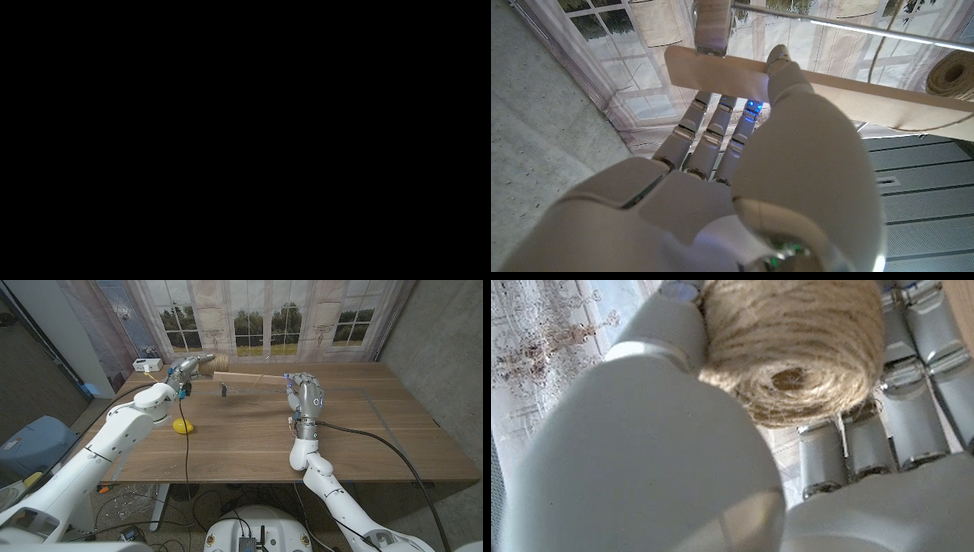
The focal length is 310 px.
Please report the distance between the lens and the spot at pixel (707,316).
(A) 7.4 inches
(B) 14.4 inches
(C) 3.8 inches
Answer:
C
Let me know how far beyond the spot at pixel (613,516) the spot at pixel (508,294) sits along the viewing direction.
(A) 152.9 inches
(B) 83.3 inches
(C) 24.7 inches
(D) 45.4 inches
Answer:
C
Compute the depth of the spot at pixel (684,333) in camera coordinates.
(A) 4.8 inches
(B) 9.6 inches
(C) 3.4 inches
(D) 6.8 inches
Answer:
C
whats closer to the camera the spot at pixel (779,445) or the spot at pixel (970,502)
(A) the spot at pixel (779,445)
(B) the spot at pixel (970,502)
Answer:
B
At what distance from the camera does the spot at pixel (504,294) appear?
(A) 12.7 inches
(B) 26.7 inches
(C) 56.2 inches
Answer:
B
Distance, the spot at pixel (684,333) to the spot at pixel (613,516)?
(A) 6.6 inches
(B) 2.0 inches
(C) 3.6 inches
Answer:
B
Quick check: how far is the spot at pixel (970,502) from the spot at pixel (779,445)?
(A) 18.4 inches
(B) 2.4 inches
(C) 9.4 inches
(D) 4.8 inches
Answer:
A
